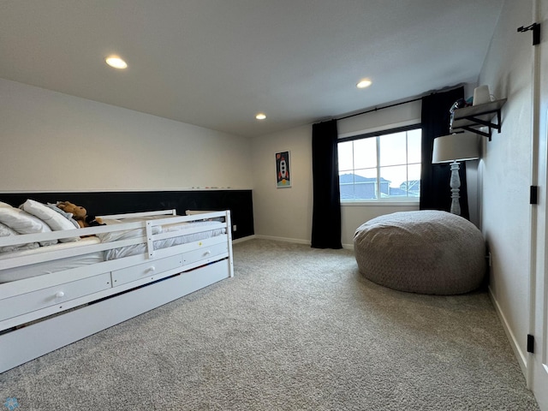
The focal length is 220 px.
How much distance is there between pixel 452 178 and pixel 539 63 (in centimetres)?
184

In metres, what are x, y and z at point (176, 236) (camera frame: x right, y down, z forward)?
(-0.95, 0.30, 2.19)

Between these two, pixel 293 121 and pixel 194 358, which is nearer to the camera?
pixel 194 358

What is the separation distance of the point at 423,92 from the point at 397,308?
8.80 feet

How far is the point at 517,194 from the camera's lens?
1284mm

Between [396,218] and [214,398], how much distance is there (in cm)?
218

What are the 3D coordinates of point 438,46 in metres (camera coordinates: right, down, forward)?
(1.44, -1.38, 1.96)

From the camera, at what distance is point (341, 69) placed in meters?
2.25

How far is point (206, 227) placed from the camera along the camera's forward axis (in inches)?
96.2

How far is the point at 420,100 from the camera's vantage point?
3023mm

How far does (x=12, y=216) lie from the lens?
4.71ft

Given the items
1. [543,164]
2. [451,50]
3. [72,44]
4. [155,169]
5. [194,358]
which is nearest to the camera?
[543,164]

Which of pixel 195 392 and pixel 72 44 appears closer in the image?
pixel 195 392

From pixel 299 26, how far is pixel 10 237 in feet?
7.70

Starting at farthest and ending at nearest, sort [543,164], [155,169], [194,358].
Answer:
[155,169]
[194,358]
[543,164]

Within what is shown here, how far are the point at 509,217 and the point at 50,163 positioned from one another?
161 inches

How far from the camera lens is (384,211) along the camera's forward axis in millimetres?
3379

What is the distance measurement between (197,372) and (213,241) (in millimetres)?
1385

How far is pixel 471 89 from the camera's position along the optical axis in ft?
8.89

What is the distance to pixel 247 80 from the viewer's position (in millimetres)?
2402

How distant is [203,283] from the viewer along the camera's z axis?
239 centimetres

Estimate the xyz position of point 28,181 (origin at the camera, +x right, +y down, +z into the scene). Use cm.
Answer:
(-251, -24, 230)
